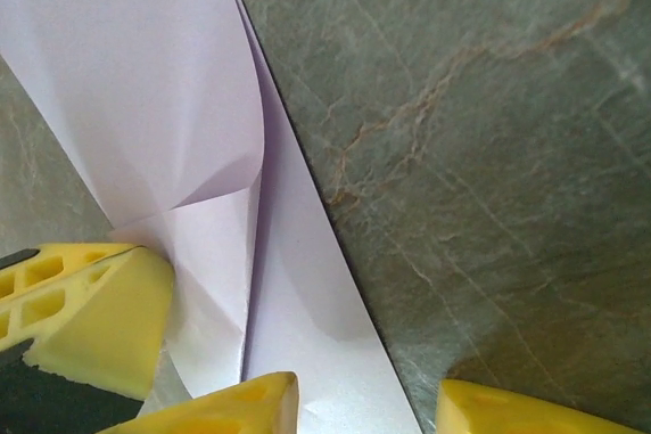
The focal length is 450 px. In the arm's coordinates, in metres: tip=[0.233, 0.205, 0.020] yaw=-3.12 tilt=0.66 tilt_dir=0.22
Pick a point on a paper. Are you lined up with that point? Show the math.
Paper: pixel (307, 333)
Where the gripper would land if it went straight down: (386, 375)
Error right in the picture ~ -0.023 m
Error up in the picture ~ -0.001 m
Picture right, in the arm's axes = (cos(yaw), sin(yaw)) = (cos(-3.12), sin(-3.12)) = (-1.000, -0.022)
Picture up, in the arm's axes = (-sin(yaw), cos(yaw)) = (0.022, -1.000)
Move = error right * picture right + error up * picture up = -0.023 * (-1.000, -0.022) + (-0.001) * (0.022, -1.000) = (0.023, 0.002) m
New position = tip + move = (0.233, 0.205) + (0.023, 0.002) = (0.256, 0.207) m
Distance to move = sqrt(0.023**2 + 0.002**2) = 0.023 m
Lined up (within 0.02 m)? 0.023 >= 0.02, so no
